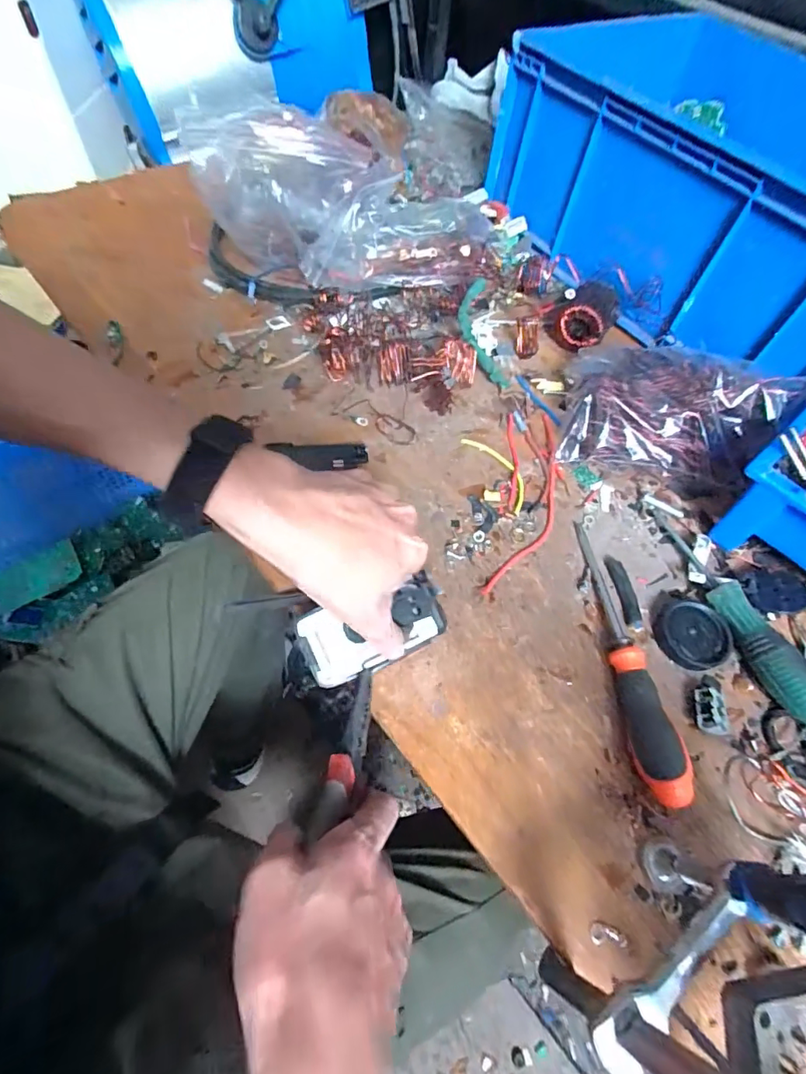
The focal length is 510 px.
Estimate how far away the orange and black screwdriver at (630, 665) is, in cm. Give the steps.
Opposite edges: (574, 522), (688, 807)
Actual size parallel to the image plane ≈ 22.6 cm
Size in pixels = sqrt((688 - 574)^2 + (807 - 522)^2) = 307 px
Depth = focal length * actual size / size in pixels = 510 * 22.6 / 307 = 37.5 cm
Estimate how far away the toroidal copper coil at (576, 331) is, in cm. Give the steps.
Opposite edges: (554, 328), (604, 328)
Actual size parallel to the image plane ≈ 5.5 cm
Size in pixels = 604 - 554 = 50 px
Depth = focal length * actual size / size in pixels = 510 * 5.5 / 50 = 56.1 cm
